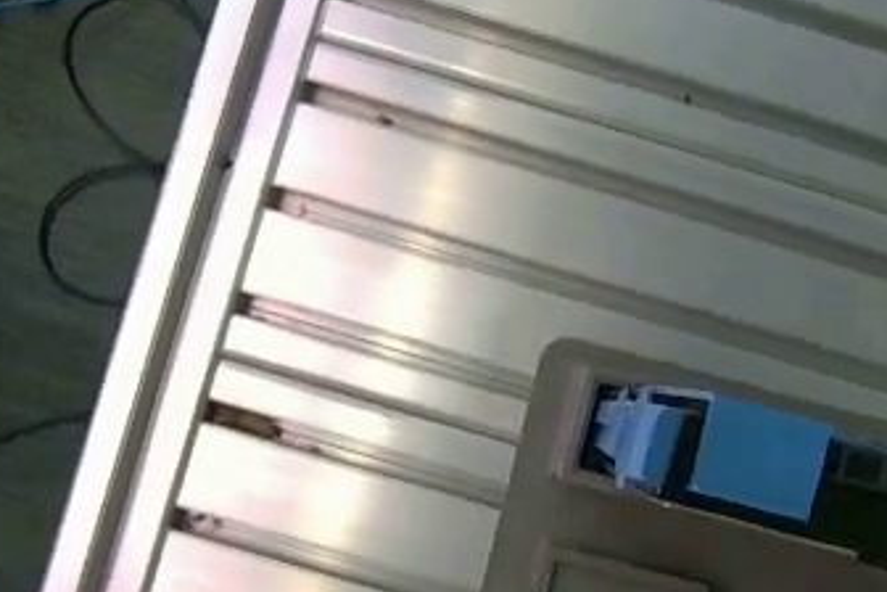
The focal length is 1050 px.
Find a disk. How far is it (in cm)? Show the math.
Pixel: (764, 455)
Edges: (701, 441), (820, 475)
Span in the image = √((820 - 701)² + (475 - 441)²) = 124 px
Physical span ≈ 2.6 cm
Distance = focal length · physical span / span in the image = 1050 · 2.6 / 124 = 22.0 cm
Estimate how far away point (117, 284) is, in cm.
121.0
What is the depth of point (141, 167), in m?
1.215
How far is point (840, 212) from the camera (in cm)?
38.3
